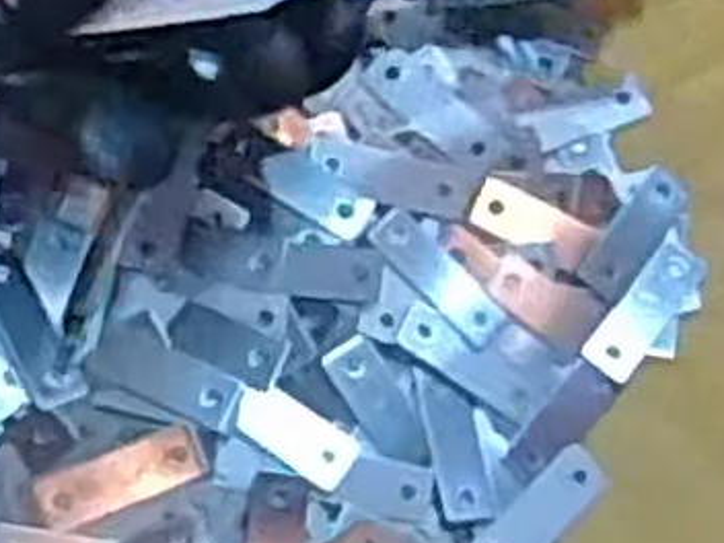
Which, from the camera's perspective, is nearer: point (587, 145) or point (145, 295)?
point (145, 295)

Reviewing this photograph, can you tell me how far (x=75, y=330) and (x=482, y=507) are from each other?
0.09 m

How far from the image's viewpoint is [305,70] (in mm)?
290

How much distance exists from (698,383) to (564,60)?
8.4 centimetres

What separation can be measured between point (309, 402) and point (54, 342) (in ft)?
0.18

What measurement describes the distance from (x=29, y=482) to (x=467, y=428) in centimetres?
9.4

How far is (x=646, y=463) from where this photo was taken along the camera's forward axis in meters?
0.34

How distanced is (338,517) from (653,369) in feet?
0.26

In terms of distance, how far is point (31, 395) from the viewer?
0.32m

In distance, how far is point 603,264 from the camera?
35.6 centimetres

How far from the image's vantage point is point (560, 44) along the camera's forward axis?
37.9 cm

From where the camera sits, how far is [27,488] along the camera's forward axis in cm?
31.6

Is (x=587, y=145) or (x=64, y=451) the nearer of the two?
(x=64, y=451)

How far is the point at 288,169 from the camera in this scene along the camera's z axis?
34.6cm

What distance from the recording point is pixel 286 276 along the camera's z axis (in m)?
0.34

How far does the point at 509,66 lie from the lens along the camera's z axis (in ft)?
1.22

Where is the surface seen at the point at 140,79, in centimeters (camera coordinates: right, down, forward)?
(-4.2, -3.6, 29.3)

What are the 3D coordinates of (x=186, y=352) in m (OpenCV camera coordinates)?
(-0.037, 0.017, 0.329)

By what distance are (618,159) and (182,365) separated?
0.379 ft

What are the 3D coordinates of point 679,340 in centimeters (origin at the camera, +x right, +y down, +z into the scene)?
(7.1, 1.6, 35.4)
